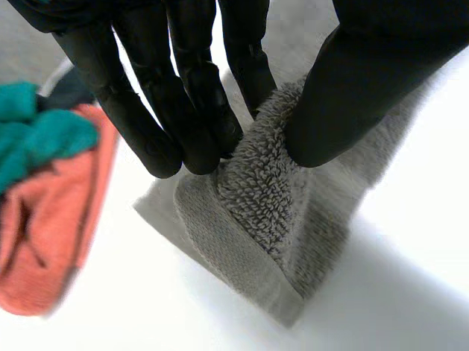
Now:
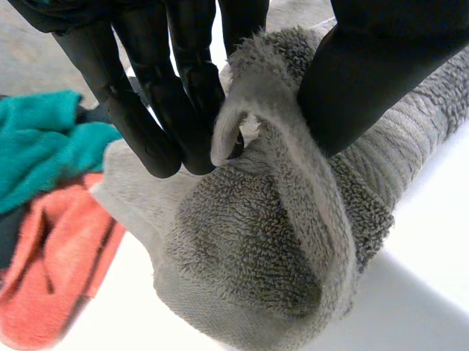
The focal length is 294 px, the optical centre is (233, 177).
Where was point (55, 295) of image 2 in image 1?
[47, 268]
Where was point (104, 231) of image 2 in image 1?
[82, 210]
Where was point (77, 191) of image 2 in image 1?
[50, 177]
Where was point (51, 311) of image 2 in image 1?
[46, 282]
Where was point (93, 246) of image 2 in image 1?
[74, 224]
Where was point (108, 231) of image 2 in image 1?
[86, 210]
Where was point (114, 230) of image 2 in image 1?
[92, 209]
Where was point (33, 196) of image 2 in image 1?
[8, 186]
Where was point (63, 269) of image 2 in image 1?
[50, 246]
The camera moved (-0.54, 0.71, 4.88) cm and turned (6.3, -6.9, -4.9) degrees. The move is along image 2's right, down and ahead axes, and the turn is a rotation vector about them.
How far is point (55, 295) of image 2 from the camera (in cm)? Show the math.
In image 1: (47, 268)
Lens distortion: small
Corrected for the turn = (47, 268) rotated by (-6.3, 6.9, 4.9) degrees = (80, 283)
Disparity in x = 80 - 55 = 25 px
Pixels from centre = 80 - 233 = -153 px
Depth = (focal length × move right - pixels from centre × move ahead) / disparity = (294 × (-0.54) - (-153) × 4.88) / 25 = (-158.76 - (-746.64)) / 25 = 587.88 / 25 = 23.5 cm
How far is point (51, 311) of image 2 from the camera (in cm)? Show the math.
In image 1: (46, 282)
Lens distortion: small
Corrected for the turn = (46, 282) rotated by (-6.3, 6.9, 4.9) degrees = (77, 297)
Disparity in x = 77 - 51 = 26 px
Pixels from centre = 77 - 233 = -156 px
Depth = (focal length × move right - pixels from centre × move ahead) / disparity = (294 × (-0.54) - (-156) × 4.88) / 26 = (-158.76 - (-761.28)) / 26 = 602.52 / 26 = 23.2 cm
